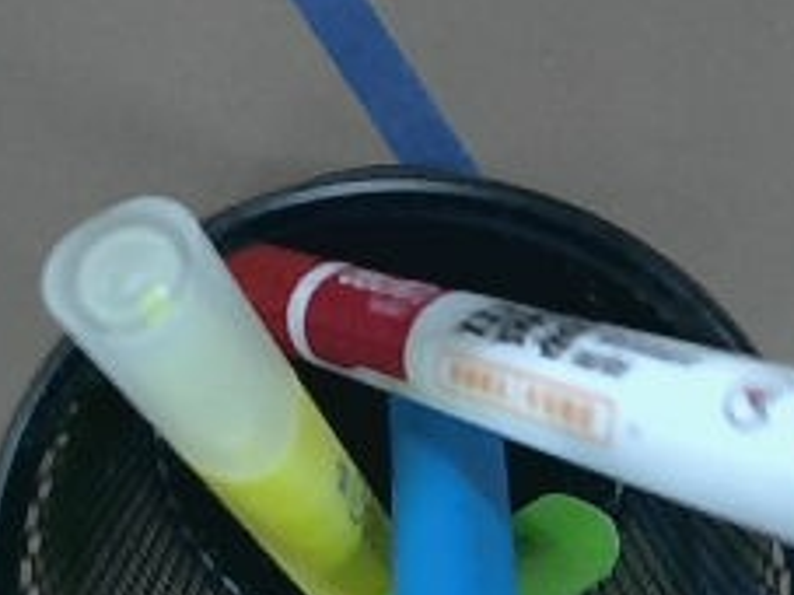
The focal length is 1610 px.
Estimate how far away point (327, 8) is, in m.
0.26
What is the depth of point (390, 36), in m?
0.26
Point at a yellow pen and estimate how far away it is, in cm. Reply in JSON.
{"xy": [145, 292], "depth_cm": 14.8}
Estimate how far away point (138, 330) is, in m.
0.15
